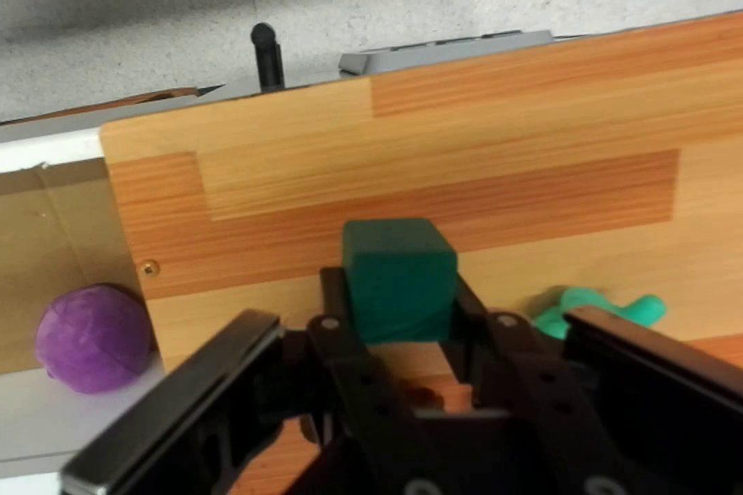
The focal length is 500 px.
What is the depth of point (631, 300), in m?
0.22
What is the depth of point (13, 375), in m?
0.35
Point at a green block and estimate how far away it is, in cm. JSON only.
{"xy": [397, 253], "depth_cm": 14.3}
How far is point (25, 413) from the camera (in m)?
0.31
